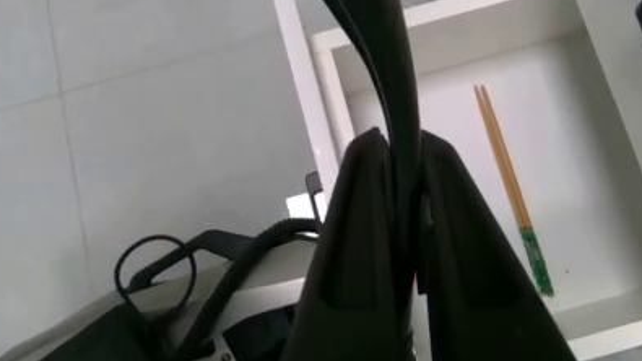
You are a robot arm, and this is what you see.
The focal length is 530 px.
how much behind the spot at (160, 329) is the spot at (190, 142)
I need it in meters. -> 0.327m
Which is farther from the spot the photo was taken from, the spot at (46, 262) or the spot at (594, 311)? -> The spot at (46, 262)
For this photo, is the open white drawer located at (301, 82) or the spot at (241, 41) closer to the camera? -> The open white drawer located at (301, 82)
